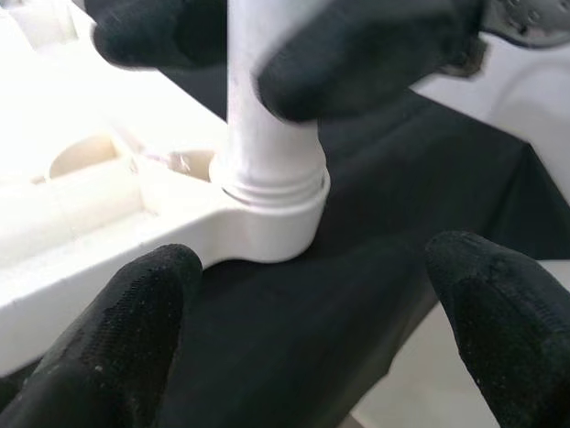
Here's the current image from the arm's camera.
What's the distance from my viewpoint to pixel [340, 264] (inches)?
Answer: approx. 8.5 in
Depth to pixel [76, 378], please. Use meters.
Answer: approx. 0.056 m
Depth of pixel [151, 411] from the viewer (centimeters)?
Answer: approx. 6.6 cm
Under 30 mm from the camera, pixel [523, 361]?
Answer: no
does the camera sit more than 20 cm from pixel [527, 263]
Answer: no
